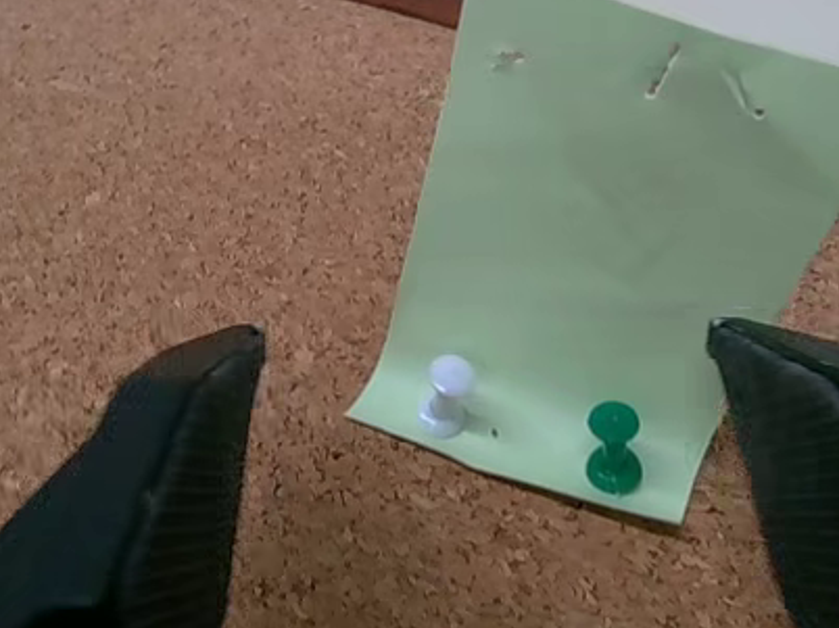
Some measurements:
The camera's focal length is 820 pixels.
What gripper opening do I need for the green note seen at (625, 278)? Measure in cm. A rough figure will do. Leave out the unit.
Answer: 5
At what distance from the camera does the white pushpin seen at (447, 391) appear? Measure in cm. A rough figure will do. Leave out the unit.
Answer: 12
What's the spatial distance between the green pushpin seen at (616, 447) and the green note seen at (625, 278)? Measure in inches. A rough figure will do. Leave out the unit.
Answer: 1
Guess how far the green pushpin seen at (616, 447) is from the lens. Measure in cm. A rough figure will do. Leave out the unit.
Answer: 11
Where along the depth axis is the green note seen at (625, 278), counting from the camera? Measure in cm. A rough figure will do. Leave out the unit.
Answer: 11
